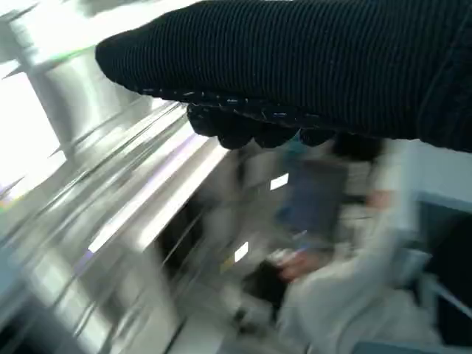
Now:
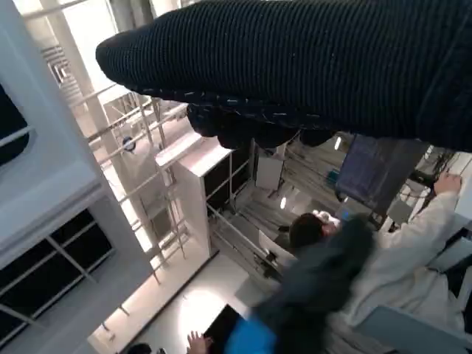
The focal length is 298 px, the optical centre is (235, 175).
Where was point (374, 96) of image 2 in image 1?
on the gripper
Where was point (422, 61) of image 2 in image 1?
on the gripper
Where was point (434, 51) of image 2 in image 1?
on the gripper
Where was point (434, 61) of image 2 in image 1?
on the gripper
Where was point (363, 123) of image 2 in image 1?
on the gripper
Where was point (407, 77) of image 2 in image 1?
on the gripper
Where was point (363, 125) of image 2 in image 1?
on the gripper
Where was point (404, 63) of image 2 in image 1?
on the gripper
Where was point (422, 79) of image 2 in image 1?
on the gripper
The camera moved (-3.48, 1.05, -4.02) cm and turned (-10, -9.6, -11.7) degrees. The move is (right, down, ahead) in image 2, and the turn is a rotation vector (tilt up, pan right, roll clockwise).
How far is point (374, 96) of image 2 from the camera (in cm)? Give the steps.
Same point in image 1: it moves with the camera, so can't triangulate
Depth ≈ 5.8 cm
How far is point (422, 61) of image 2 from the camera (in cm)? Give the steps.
Same point in image 1: it moves with the camera, so can't triangulate
Depth ≈ 5.1 cm
